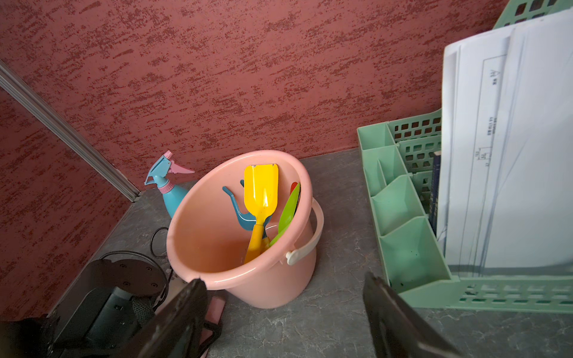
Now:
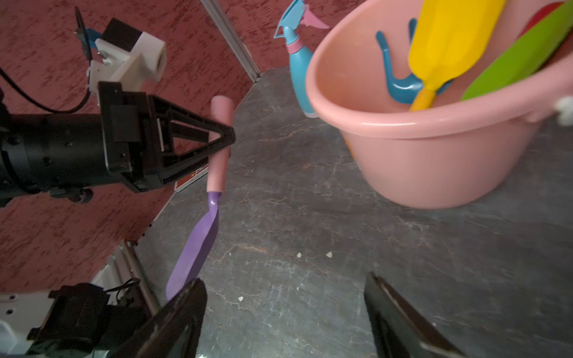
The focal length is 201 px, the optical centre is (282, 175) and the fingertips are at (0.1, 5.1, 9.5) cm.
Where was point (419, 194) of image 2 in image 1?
[273, 299]
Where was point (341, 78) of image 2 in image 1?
[197, 230]
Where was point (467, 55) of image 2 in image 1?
[272, 202]
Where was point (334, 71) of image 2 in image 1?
[189, 228]
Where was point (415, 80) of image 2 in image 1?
[252, 216]
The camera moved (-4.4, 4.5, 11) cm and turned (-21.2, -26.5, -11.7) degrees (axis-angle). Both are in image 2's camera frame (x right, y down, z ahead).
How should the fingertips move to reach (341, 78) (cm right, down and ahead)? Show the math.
Match in image 1: (197, 230)
Lens distortion: small, but non-square pixels can throw off triangulation
Depth ≈ 24.7 cm
Right of the camera ≈ 7.2 cm
Down from the camera ≈ -11.1 cm
From the fingertips = (right, down, depth) - fingertips = (7.2, -11.1, 24.7) - (0.1, 5.1, 9.5) = (7.1, -16.2, 15.2) cm
Is that point where the fingertips would close? no
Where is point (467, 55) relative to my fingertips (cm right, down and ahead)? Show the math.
Match in image 1: (272, 202)
Lens distortion: small
With the camera's turn undone = (272, 202) rotated by (21.2, 26.5, 11.7) degrees = (374, 132)
Shift in x = 374 - 467 = -93 px
Pixels from centre = 374 - 282 = 92 px
Depth = (focal length × move right - pixels from centre × move ahead) / shift = (201 × (-4.4) - 92 × 11) / (-93) = (-884.4 - 1012) / (-93) = -1896.4 / (-93) = 20.4 cm
Right of the camera ≈ 18.9 cm
Down from the camera ≈ -11.4 cm
From the fingertips = (right, down, depth) - fingertips = (18.9, -11.4, 20.4) - (0.1, 5.1, 9.5) = (18.8, -16.5, 10.9) cm
Is that point where the fingertips would close? no
